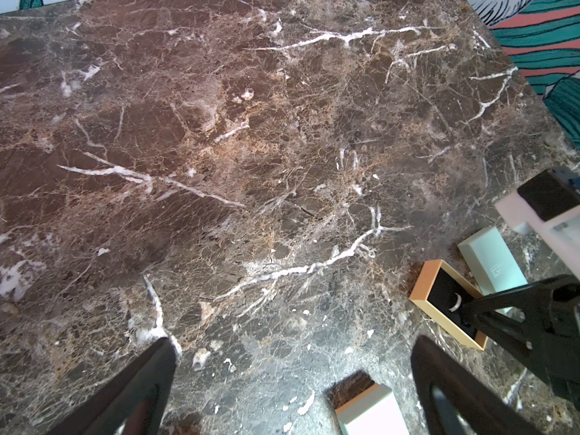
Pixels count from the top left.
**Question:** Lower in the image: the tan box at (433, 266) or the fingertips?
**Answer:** In the image, the fingertips appear lower than the tan box at (433, 266).

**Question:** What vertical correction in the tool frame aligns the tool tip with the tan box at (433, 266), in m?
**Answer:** For the arm to point straight at the tan box at (433, 266), its up/down shift in the gripper's frame is 0.082 m down.

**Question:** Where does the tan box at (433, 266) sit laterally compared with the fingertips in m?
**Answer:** The TCP must translate sideways to align with the tan box at (433, 266), by 0.155 m right.

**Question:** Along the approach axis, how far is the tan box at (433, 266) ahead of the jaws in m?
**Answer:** The approach depth from the fingertips to the tan box at (433, 266) is about 0.148 m.

